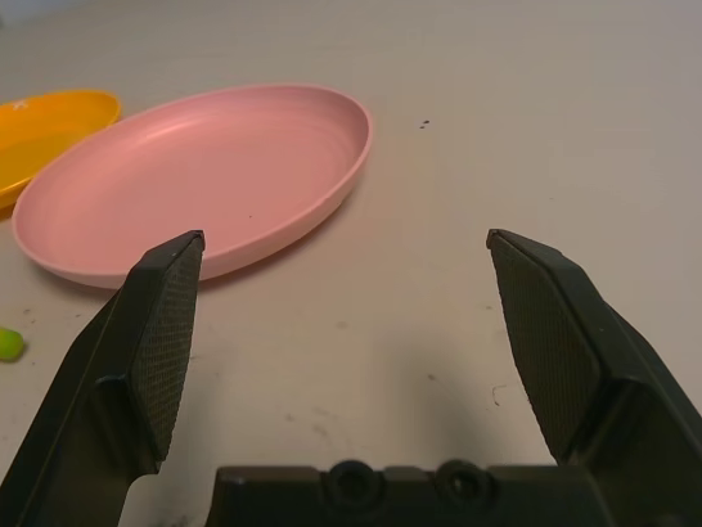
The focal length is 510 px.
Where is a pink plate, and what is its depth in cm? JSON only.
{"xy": [201, 181], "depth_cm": 29.4}
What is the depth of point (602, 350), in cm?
8.0
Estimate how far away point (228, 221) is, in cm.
25.6
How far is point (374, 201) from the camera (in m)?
0.26
